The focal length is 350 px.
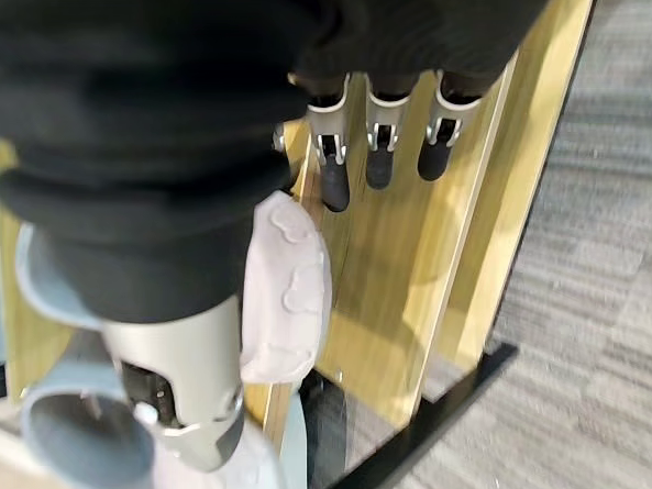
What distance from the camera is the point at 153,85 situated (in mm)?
42

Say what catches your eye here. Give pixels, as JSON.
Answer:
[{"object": "slipper sole", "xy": [286, 287]}]

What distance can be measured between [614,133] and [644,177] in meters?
0.07

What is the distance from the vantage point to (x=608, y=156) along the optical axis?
45.1 centimetres

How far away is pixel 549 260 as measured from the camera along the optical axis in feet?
1.64

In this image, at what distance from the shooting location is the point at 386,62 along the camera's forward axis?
0.07 metres

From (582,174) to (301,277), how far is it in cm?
49.8

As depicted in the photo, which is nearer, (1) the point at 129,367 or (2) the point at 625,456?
(1) the point at 129,367

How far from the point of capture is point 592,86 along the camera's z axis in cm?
45.8

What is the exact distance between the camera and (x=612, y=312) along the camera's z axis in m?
0.46

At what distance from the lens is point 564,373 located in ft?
1.61

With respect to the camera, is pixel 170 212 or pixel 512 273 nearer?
pixel 170 212

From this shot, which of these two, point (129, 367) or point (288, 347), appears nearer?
point (129, 367)

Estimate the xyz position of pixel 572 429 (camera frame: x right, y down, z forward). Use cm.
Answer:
(34.7, 26.1, 48.9)

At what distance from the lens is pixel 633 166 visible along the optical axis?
1.430ft

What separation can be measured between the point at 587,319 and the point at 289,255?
1.675 ft

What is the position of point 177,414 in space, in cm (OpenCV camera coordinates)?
(-3.1, 3.5, 7.0)
